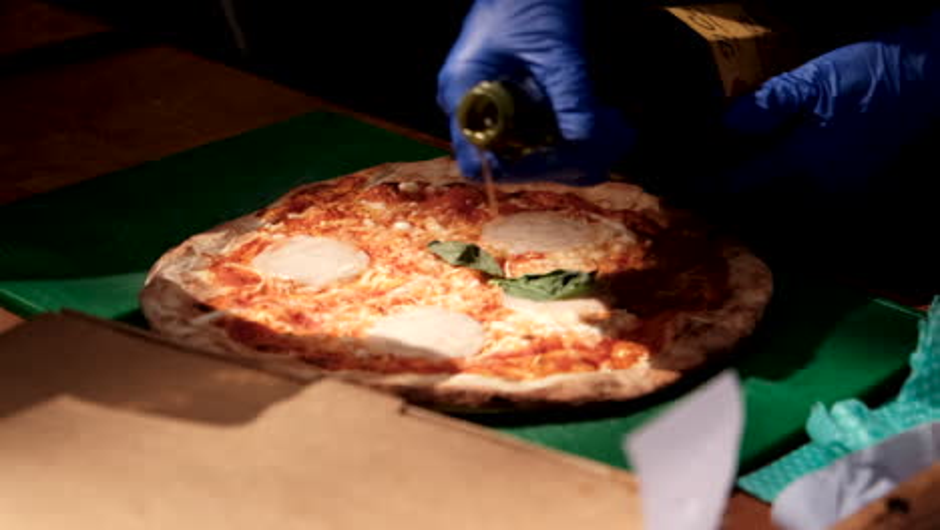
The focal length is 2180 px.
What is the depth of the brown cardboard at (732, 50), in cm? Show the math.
Edge pixels: (677, 5), (739, 95)
True size ≈ 5.8 cm
Size in pixels = √((739 - 677)² + (95 - 5)²) = 109 px
Distance from the camera = focal length · true size / size in pixels = 2180 · 5.8 / 109 = 116.0 cm
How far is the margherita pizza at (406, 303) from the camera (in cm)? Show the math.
Edge pixels: (175, 248), (752, 332)
True size ≈ 28.3 cm
Size in pixels = √((752 - 175)² + (332 - 248)²) = 583 px
Distance from the camera = focal length · true size / size in pixels = 2180 · 28.3 / 583 = 105.8 cm
